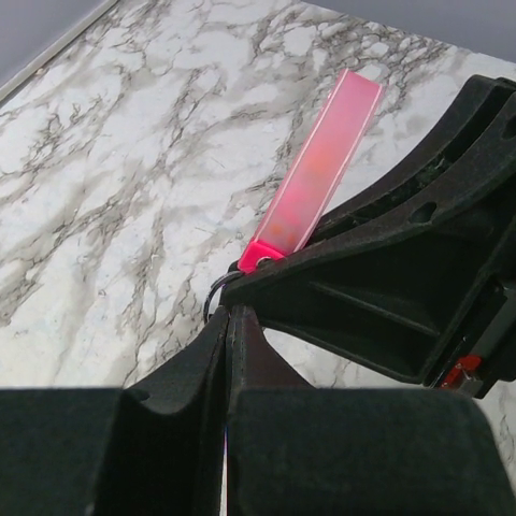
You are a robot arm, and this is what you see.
How wide should I open the fingers to get around the looped pink strip tag @ (x=315, y=174)?
A: 1.7 cm
B: 3.5 cm
=> A: 1.7 cm
How long is the looped pink strip tag @ (x=315, y=174)?
A: 7.5 cm
B: 4.0 cm
C: 2.1 cm
=> A: 7.5 cm
